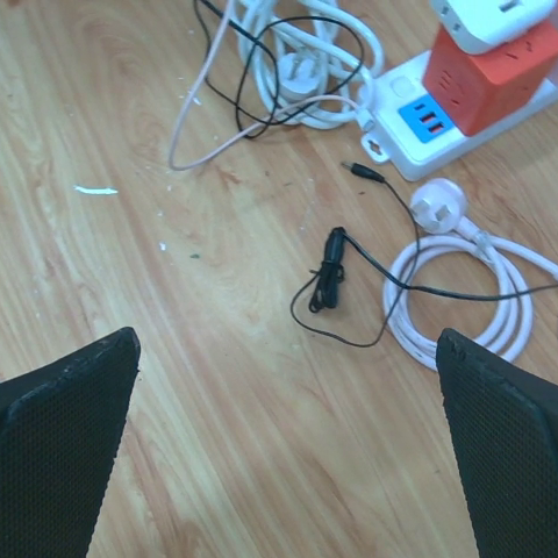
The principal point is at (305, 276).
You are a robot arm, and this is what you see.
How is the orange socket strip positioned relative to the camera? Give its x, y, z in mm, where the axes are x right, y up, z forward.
(109, 118, 311)
